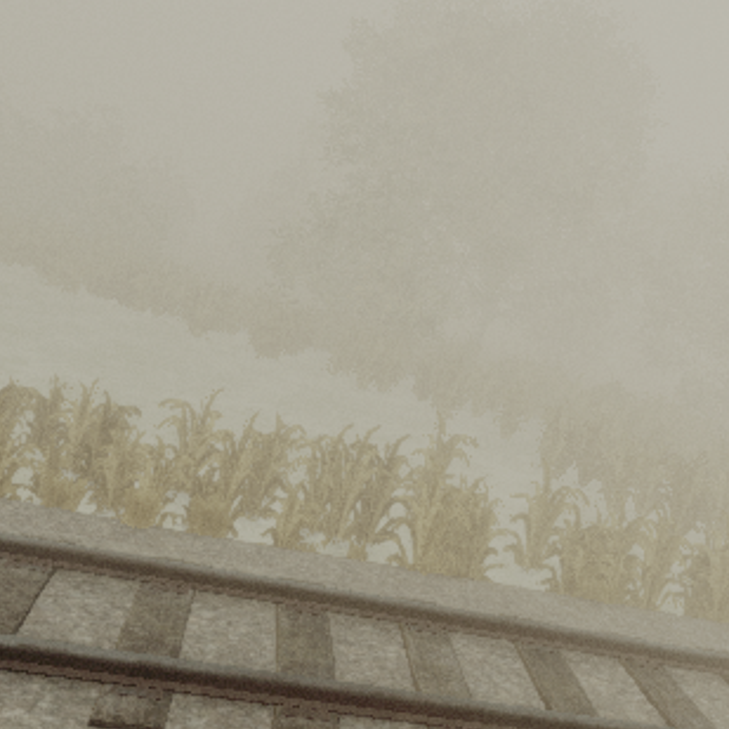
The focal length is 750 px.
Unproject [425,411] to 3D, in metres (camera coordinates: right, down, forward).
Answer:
(1.92, 1.30, 22.76)

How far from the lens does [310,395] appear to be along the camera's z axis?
2145 centimetres

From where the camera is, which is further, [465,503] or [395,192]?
[395,192]

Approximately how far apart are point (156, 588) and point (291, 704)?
188 centimetres

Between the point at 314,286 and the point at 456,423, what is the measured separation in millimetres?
10078

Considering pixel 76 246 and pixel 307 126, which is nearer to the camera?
pixel 76 246

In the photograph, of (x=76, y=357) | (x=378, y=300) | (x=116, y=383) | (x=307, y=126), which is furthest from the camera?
(x=307, y=126)

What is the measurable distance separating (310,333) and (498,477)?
10.3m

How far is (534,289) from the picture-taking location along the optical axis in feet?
109

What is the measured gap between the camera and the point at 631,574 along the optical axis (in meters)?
10.9

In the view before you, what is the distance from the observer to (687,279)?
31.9 m

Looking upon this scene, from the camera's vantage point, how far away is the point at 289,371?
78.2ft

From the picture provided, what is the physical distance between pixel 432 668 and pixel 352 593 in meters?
1.09

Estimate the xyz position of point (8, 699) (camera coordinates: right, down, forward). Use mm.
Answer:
(-2324, 2180, 5644)

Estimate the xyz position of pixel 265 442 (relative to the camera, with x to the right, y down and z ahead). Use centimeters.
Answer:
(-135, 104, 1117)

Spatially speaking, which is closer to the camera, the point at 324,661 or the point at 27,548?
the point at 324,661

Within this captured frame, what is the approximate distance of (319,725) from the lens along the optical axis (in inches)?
235

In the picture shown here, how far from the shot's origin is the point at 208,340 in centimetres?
2578

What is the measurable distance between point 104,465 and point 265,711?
5.36 m

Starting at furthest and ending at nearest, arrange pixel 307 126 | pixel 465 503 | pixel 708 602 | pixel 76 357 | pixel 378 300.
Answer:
pixel 307 126
pixel 378 300
pixel 76 357
pixel 708 602
pixel 465 503
